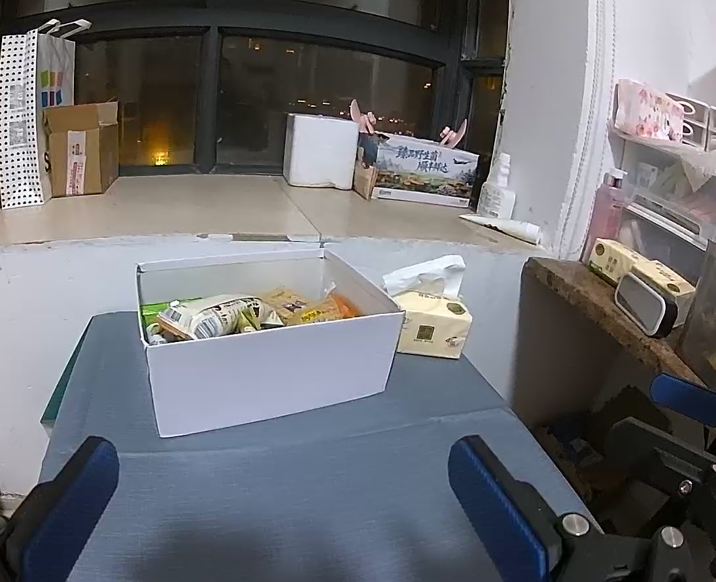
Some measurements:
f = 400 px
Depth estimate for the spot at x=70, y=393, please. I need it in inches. 15.1
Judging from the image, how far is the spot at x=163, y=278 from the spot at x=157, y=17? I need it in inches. 31.2
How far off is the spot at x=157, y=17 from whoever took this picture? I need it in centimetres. 77.2
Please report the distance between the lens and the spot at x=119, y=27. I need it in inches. 29.3
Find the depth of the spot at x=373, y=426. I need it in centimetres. 44.8
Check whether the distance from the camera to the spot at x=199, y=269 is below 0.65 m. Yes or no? Yes.
